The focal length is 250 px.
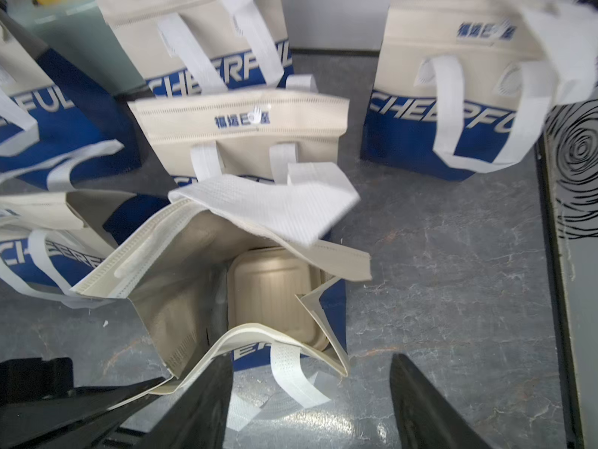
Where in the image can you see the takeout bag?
(193, 272)

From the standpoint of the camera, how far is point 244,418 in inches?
15.64

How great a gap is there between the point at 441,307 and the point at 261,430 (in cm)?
33.5

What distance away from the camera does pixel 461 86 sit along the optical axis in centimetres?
23.5

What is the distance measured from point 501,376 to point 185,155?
1.706 ft

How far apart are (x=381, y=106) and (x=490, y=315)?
1.150 ft

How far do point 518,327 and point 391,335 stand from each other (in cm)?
19.7

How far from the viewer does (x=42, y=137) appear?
40.6cm

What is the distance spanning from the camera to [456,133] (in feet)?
0.828

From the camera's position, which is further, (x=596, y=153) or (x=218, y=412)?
(x=596, y=153)

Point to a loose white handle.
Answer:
(270, 206)

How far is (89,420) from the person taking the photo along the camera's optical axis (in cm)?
16.6

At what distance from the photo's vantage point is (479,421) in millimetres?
357

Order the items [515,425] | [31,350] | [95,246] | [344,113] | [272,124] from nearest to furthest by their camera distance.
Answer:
[344,113], [272,124], [95,246], [515,425], [31,350]

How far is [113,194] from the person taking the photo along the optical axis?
272 mm

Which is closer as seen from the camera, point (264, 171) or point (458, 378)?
point (264, 171)

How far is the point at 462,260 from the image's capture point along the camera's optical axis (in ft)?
1.350

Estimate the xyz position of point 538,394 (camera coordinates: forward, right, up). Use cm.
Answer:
(35.4, 35.6, -23.5)

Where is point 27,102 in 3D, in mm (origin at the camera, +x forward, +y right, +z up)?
(371, -382, 161)

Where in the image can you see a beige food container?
[274, 295]
